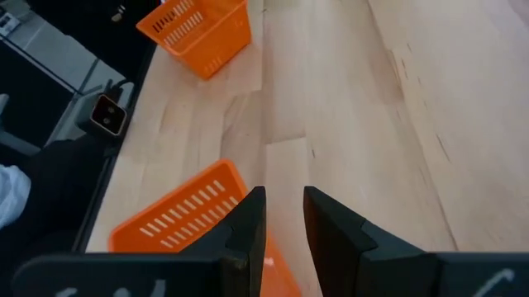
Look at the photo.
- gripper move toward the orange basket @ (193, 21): Left: 12.4cm, up: 10.1cm and forward: 38.7cm.
